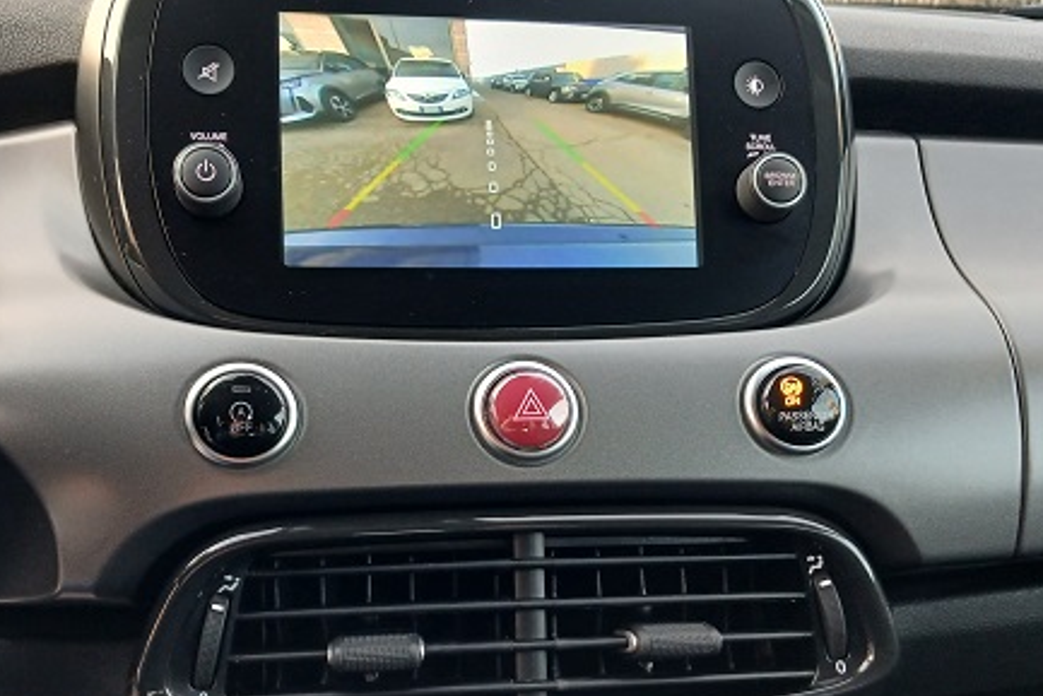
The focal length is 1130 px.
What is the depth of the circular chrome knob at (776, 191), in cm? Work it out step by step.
Endpoints: (735, 188), (808, 187)
Physical span ≈ 2.7 cm
Apparent span = √((808 − 735)² + (188 − 187)²) = 73 px
Depth = focal length × physical span / apparent span = 1130 × 2.7 / 73 = 41.8 cm
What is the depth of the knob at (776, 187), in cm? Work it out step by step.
Endpoints: (735, 188), (808, 187)
Physical span ≈ 2.7 cm
Apparent span = √((808 − 735)² + (188 − 187)²) = 73 px
Depth = focal length × physical span / apparent span = 1130 × 2.7 / 73 = 41.8 cm
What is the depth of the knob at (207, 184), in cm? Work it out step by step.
Endpoints: (207, 142), (207, 217)
Physical span ≈ 2.6 cm
Apparent span = 217 − 142 = 75 px
Depth = focal length × physical span / apparent span = 1130 × 2.6 / 75 = 39.2 cm
